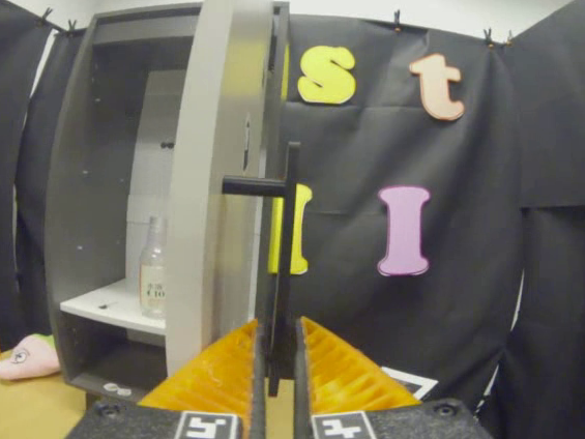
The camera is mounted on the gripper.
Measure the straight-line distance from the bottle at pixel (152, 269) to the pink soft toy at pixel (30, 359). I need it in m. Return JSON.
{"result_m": 0.572}
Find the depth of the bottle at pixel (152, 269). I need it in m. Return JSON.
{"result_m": 0.488}
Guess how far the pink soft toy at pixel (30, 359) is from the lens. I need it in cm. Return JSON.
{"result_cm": 58.9}
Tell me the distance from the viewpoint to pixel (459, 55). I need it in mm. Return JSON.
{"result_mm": 884}
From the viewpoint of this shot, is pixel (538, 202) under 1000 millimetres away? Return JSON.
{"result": true}
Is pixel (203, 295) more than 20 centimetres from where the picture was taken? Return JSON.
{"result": false}
